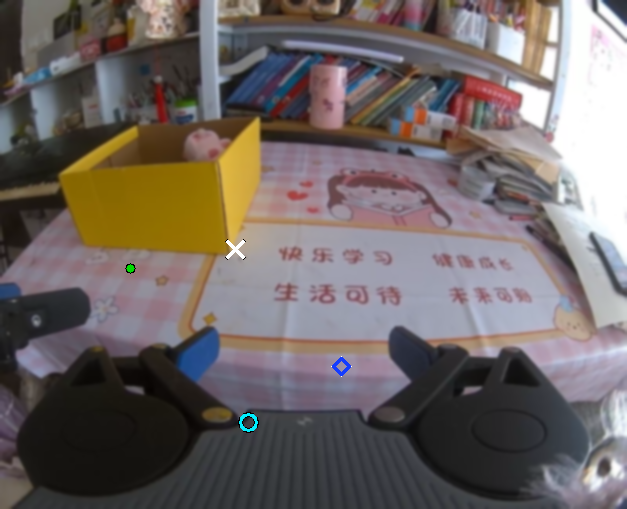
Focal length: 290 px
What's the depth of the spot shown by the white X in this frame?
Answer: 13.8 inches
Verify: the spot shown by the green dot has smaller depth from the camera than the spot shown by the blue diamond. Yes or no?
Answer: No
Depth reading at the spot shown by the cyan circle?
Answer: 2.1 inches
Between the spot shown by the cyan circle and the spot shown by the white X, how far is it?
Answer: 12.2 inches
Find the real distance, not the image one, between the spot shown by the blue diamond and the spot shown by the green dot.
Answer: 10.6 inches
